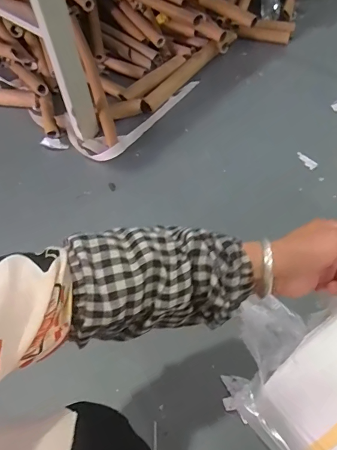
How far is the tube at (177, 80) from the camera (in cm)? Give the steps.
Opposite edges: (148, 105), (217, 44)
True size ≈ 27.4 cm
Apparent size = √((217 - 148)² + (105 - 44)²) = 92 px
Focal length ≈ 380 px
Distance from the camera = focal length × true size / apparent size = 380 × 27.4 / 92 = 113.2 cm
